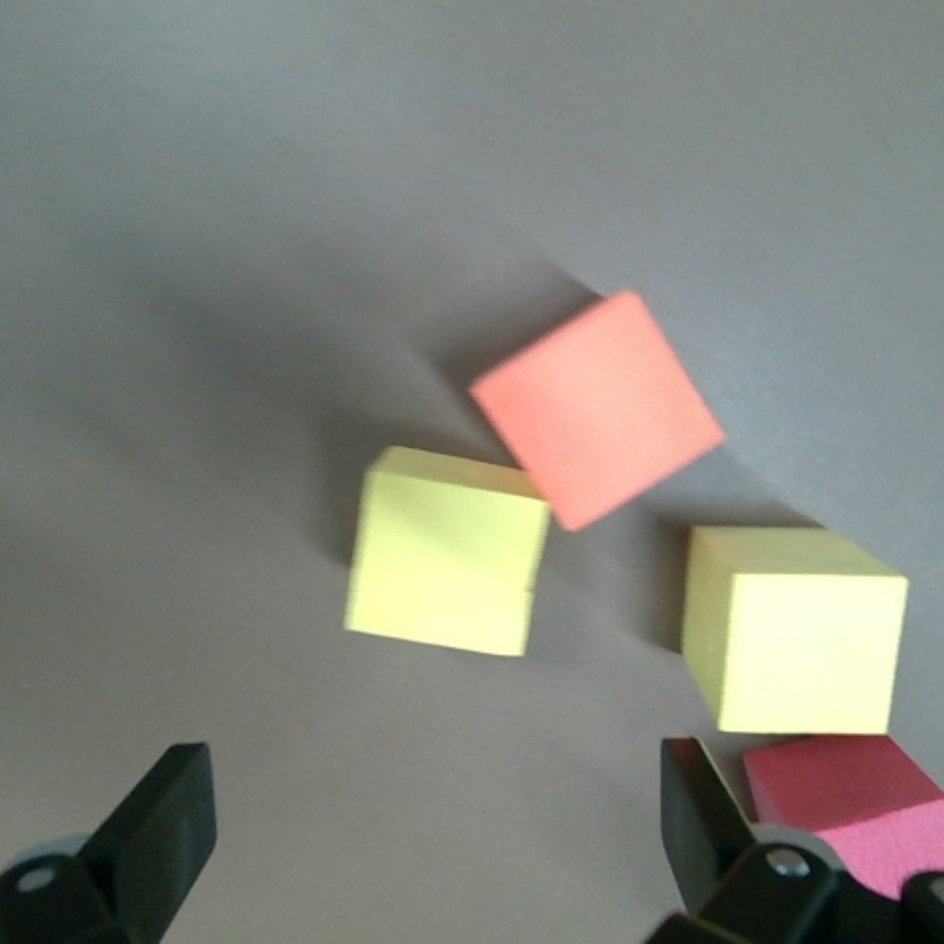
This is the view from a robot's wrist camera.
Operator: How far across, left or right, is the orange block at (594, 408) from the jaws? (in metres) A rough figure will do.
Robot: 0.05 metres right.
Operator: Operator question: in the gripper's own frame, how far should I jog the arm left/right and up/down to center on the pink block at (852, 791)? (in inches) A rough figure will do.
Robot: 6 inches right and 3 inches down.
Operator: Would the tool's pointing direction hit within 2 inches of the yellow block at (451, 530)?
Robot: Yes.
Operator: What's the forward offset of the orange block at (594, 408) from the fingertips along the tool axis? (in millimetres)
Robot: 97 millimetres.
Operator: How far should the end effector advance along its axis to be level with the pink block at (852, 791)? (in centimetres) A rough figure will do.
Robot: 13 centimetres.
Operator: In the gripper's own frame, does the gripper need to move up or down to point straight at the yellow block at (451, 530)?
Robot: Up.
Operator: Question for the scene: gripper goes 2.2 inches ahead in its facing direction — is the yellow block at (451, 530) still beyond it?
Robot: Yes.
